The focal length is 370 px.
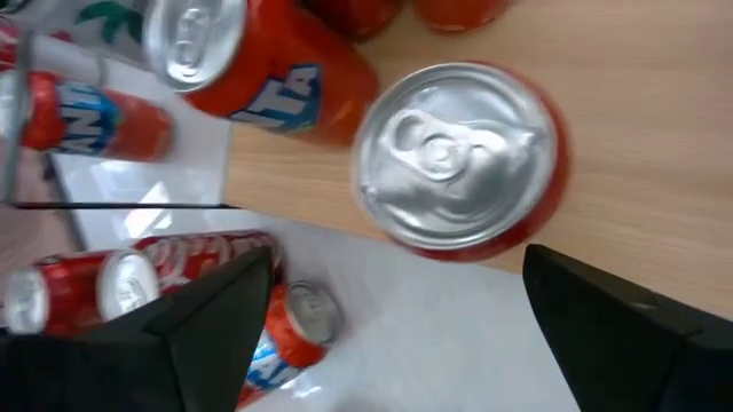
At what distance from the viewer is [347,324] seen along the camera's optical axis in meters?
0.31

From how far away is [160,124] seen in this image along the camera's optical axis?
0.37 m

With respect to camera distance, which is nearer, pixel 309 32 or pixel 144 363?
pixel 144 363

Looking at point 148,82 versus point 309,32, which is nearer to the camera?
point 309,32

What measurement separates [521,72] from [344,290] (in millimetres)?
207

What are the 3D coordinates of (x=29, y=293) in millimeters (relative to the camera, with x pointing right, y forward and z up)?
(-249, 272, -65)

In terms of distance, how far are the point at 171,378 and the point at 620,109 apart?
22.7 cm

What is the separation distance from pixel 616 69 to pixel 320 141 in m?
0.17

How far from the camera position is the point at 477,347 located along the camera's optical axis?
26.6 cm

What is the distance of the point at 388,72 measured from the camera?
9.68 inches

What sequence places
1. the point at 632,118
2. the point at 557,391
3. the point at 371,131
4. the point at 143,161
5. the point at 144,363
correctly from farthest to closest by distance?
1. the point at 143,161
2. the point at 557,391
3. the point at 632,118
4. the point at 371,131
5. the point at 144,363

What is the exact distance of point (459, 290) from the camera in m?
0.27

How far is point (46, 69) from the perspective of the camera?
383 mm

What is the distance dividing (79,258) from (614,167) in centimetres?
38.4

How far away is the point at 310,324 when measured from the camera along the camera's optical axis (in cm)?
26.4

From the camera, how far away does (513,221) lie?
10.1 centimetres

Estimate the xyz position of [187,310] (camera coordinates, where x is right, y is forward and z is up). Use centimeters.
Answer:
(-3.3, 6.8, -1.9)

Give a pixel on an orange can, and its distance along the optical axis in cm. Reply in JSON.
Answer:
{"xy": [459, 155], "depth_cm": 10.5}
